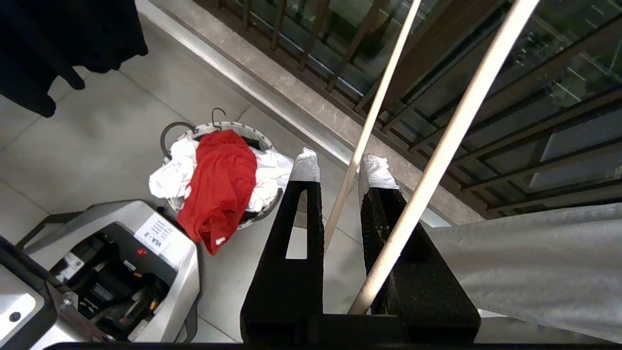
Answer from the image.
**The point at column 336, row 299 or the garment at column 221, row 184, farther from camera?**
point at column 336, row 299

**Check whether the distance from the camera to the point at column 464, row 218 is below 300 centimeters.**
Yes

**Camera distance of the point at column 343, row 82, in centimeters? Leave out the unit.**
121.5

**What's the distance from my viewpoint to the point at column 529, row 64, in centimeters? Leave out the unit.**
73.9

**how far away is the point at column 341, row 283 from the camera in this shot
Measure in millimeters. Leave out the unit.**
1449

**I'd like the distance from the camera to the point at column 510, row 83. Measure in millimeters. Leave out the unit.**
801

